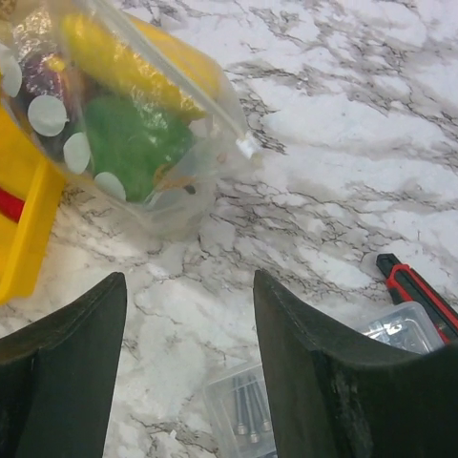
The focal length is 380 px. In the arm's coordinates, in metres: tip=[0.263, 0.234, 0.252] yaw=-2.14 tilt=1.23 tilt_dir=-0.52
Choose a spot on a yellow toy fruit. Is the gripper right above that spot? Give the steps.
Yellow toy fruit: at (115, 57)
Where the gripper would land: (231, 333)
Gap right in the image ≈ -0.055 m
Gap up in the image ≈ 0.154 m
Image right, in the arm's axes = (cos(yaw), sin(yaw)) = (cos(-2.14), sin(-2.14)) = (-0.539, -0.842)
Image up, in the arm's axes = (-sin(yaw), cos(yaw)) = (0.842, -0.539)
Move = gap right · image right + gap up · image up = -0.055 · (-0.539, -0.842) + 0.154 · (0.842, -0.539) = (0.159, -0.037) m
Goal = tip + move = (0.263, 0.234) + (0.159, -0.037) = (0.422, 0.197) m
Distance to move = √(0.159² + (-0.037)²) = 0.163 m
Lined up (within 0.02 m)? 0.163 ≥ 0.02, so no
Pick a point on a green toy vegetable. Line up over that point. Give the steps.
Green toy vegetable: at (130, 134)
Where the gripper would land: (231, 333)
Gap right in the image ≈ -0.051 m
Gap up in the image ≈ 0.112 m
Image right, in the arm's axes = (cos(yaw), sin(yaw)) = (cos(-2.14), sin(-2.14)) = (-0.539, -0.842)
Image up, in the arm's axes = (-sin(yaw), cos(yaw)) = (0.842, -0.539)
Move = gap right · image right + gap up · image up = -0.051 · (-0.539, -0.842) + 0.112 · (0.842, -0.539) = (0.122, -0.017) m
Goal = tip + move = (0.263, 0.234) + (0.122, -0.017) = (0.385, 0.217) m
Distance to move = √(0.122² + (-0.017)²) = 0.123 m
Lined up already (within 0.02 m)? 0.123 ≥ 0.02, so no
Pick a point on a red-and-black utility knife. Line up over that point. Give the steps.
Red-and-black utility knife: at (416, 291)
Where the gripper would land: (231, 333)
Gap right in the image ≈ 0.172 m
Gap up in the image ≈ 0.030 m
Image right, in the arm's axes = (cos(yaw), sin(yaw)) = (cos(-2.14), sin(-2.14)) = (-0.539, -0.842)
Image up, in the arm's axes = (-sin(yaw), cos(yaw)) = (0.842, -0.539)
Move = gap right · image right + gap up · image up = 0.172 · (-0.539, -0.842) + 0.030 · (0.842, -0.539) = (-0.067, -0.161) m
Goal = tip + move = (0.263, 0.234) + (-0.067, -0.161) = (0.196, 0.073) m
Distance to move = √((-0.067)² + (-0.161)²) = 0.174 m
Lined up already (within 0.02 m)? 0.174 ≥ 0.02, so no
